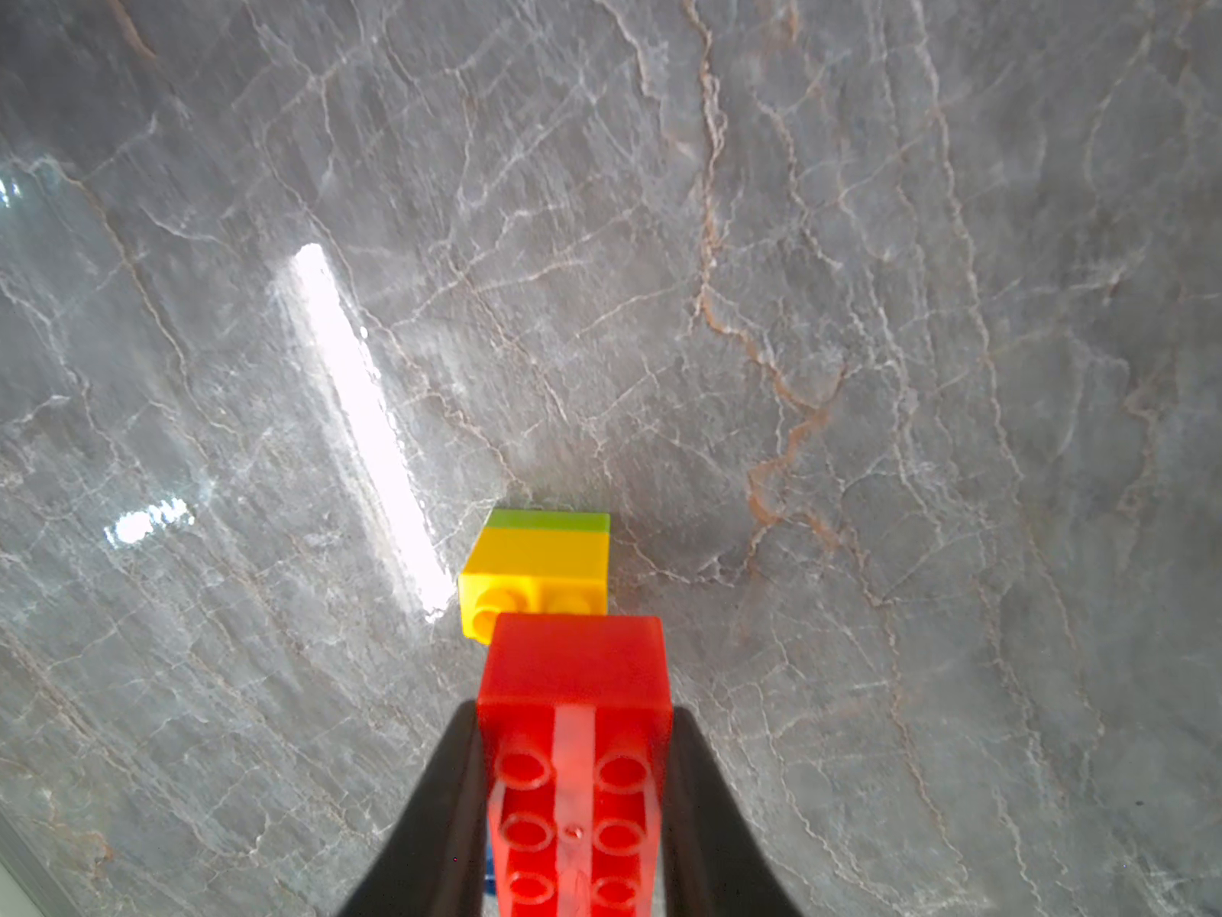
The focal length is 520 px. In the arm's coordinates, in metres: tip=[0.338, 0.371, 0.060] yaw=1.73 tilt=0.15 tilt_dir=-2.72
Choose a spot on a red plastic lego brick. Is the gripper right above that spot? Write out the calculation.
Red plastic lego brick: at (572, 793)
Where the gripper would land: (573, 738)
Offset right in the image ≈ 0.001 m
Offset up in the image ≈ -0.003 m
Image right, in the arm's axes = (cos(yaw), sin(yaw)) = (cos(1.73), sin(1.73)) = (-0.159, 0.987)
Image up, in the arm's axes = (-sin(yaw), cos(yaw)) = (-0.987, -0.159)
Move = offset right · image right + offset up · image up = 0.001 · (-0.159, 0.987) + (-0.003) · (-0.987, -0.159) = (0.003, 0.001) m
Goal = tip + move = (0.338, 0.371) + (0.003, 0.001) = (0.341, 0.372) m
Length of the move = √(0.003² + 0.001²) = 0.003 m
Lined up (within 0.02 m)? 0.003 < 0.02, so yes
